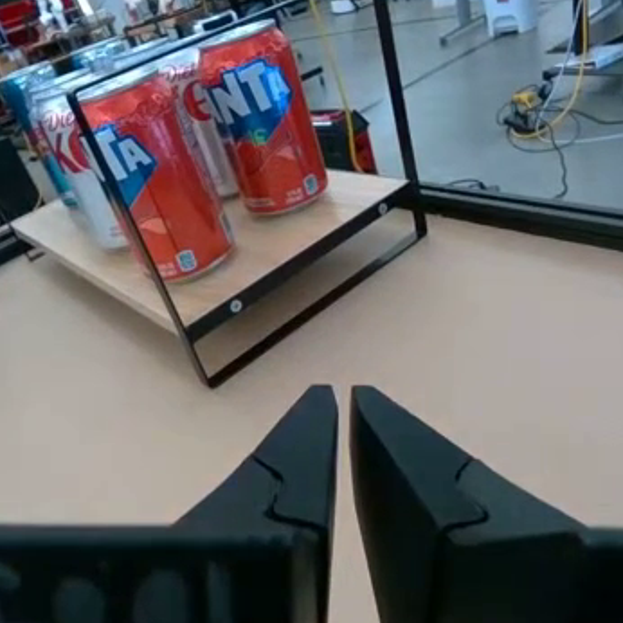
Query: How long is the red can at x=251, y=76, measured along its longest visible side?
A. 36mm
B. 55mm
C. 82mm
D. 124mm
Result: D
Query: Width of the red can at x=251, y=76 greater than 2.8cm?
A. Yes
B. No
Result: A
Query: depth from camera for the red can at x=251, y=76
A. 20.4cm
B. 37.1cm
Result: B
